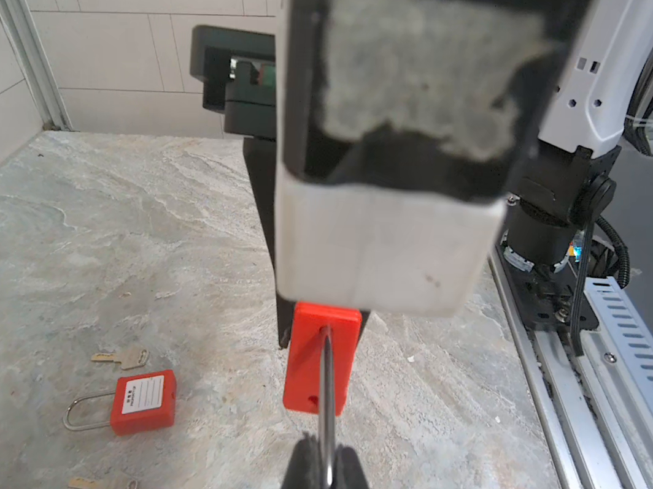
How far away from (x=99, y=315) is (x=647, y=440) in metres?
0.51

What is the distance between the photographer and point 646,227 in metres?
0.54

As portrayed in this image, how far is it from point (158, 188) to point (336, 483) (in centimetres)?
58.0

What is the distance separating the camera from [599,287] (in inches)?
18.19

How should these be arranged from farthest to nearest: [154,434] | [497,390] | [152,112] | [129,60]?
[152,112], [129,60], [497,390], [154,434]

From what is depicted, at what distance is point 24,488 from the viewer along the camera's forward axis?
1.016 feet

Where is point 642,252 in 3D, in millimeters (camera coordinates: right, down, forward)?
(375, 8, 503)

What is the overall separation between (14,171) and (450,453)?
0.69m

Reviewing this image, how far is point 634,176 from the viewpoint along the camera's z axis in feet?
2.04

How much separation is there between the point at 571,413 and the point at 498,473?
88 mm

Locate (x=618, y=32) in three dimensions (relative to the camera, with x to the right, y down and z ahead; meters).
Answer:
(0.227, -0.156, 0.321)

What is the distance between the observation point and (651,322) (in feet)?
1.41

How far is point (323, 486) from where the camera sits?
8.2 centimetres

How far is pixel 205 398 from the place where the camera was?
0.36 meters

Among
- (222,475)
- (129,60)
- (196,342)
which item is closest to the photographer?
(222,475)

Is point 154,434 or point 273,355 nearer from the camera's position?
point 154,434

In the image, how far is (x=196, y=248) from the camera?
502 millimetres

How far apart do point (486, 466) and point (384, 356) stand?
11.4cm

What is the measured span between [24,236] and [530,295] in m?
0.60

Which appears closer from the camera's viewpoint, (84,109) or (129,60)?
(129,60)

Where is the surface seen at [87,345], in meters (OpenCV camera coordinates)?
(-0.233, 0.090, 0.399)

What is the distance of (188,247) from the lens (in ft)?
1.64

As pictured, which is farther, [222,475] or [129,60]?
[129,60]
